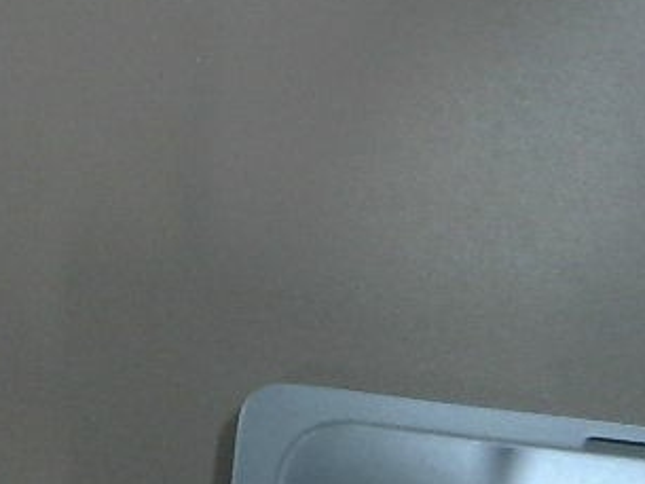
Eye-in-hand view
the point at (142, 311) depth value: 0.257 m
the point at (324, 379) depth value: 0.260 m
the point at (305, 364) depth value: 0.261 m
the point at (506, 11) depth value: 0.307 m
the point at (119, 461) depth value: 0.244 m
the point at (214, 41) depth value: 0.285 m
